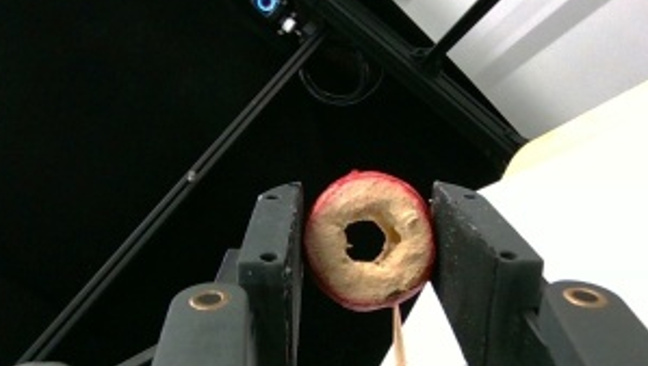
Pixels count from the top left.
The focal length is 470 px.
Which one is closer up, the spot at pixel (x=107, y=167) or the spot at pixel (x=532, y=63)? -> The spot at pixel (x=107, y=167)
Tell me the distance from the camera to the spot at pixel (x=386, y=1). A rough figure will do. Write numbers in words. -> One hundred fifty-two centimetres
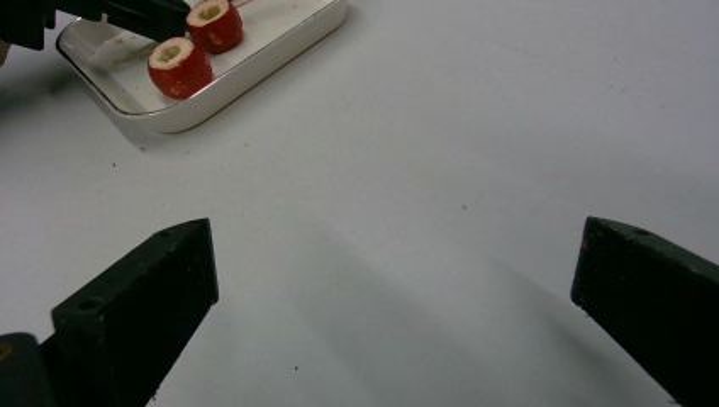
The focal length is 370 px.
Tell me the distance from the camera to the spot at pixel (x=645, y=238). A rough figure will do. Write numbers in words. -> Seven centimetres
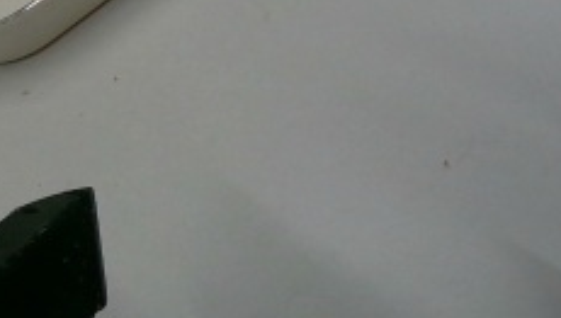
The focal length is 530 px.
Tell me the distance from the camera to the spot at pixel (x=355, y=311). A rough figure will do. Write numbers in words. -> Eleven centimetres
